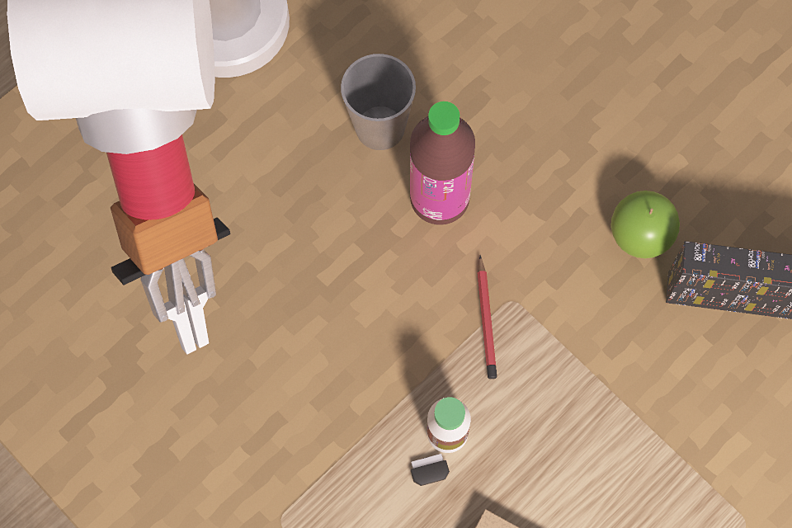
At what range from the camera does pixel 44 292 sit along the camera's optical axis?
1.51 metres

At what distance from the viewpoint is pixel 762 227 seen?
4.997 feet

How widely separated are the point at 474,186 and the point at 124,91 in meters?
0.68

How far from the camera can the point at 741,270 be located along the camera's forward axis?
1.40 metres

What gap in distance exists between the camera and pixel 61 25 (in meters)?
0.89

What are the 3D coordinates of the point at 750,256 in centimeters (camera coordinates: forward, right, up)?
(140.9, 35.7, 0.8)

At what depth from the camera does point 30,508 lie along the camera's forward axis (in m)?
2.37

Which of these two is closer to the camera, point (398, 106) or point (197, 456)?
point (197, 456)

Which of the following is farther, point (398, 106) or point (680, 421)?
point (398, 106)

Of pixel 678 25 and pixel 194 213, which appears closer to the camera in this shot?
pixel 194 213

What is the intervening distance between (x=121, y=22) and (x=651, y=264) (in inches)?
30.79

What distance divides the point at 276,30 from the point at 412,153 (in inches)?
10.80

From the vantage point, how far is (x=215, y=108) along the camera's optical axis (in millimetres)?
1577

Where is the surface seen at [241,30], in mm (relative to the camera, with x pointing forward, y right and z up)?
(1557, -172, 259)

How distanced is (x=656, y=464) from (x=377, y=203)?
1.340ft

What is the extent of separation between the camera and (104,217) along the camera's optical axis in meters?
1.53

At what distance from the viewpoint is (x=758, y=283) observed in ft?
4.59
